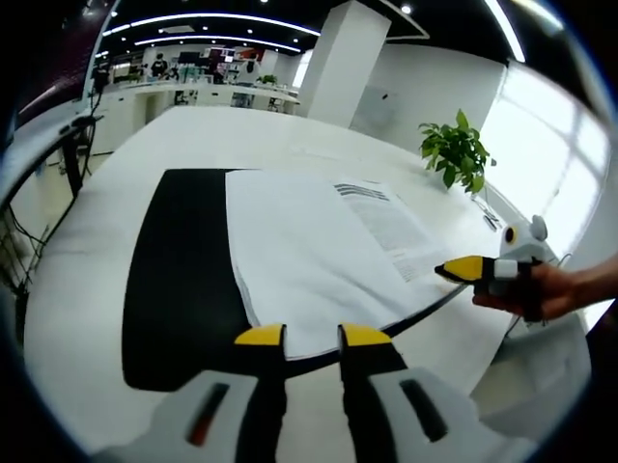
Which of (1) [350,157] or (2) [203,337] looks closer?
(2) [203,337]

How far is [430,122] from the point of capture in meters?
2.133

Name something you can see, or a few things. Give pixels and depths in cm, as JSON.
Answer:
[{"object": "green potted plant", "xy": [454, 155], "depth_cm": 67.1}]

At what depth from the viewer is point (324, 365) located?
0.139 metres

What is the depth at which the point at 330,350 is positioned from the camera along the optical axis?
146 mm

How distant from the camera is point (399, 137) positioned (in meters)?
2.620

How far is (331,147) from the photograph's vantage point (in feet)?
2.055

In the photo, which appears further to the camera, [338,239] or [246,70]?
[246,70]

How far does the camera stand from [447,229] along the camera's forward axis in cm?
43.2

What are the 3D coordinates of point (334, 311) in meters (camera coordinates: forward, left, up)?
(0.175, -0.021, -0.073)

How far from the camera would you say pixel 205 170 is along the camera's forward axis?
0.302 metres

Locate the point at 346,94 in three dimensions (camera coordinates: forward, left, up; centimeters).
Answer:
(244.6, -50.5, 199.8)

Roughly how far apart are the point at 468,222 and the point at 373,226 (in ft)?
1.778

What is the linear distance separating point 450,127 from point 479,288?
0.809 m

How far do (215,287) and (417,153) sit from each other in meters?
2.984

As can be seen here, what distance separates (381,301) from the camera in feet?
0.642

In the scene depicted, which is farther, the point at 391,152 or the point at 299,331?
the point at 391,152

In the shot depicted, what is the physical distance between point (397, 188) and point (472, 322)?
0.398 metres
